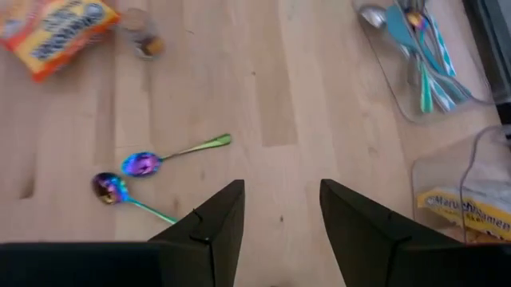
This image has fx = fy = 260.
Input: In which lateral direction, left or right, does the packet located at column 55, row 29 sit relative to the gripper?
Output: The packet located at column 55, row 29? left.
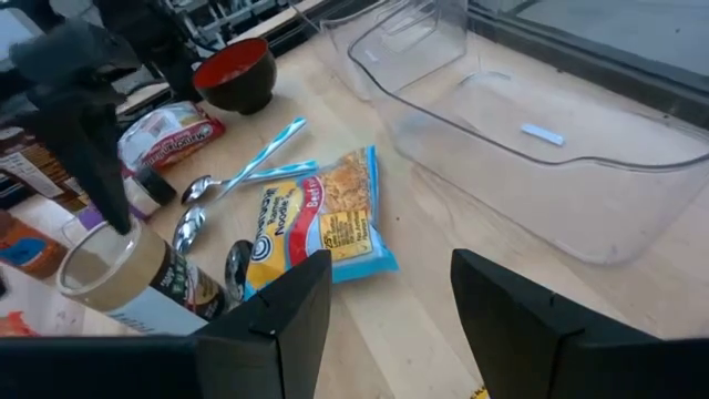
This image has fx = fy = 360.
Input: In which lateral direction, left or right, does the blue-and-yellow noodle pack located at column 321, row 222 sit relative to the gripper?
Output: The blue-and-yellow noodle pack located at column 321, row 222? left.
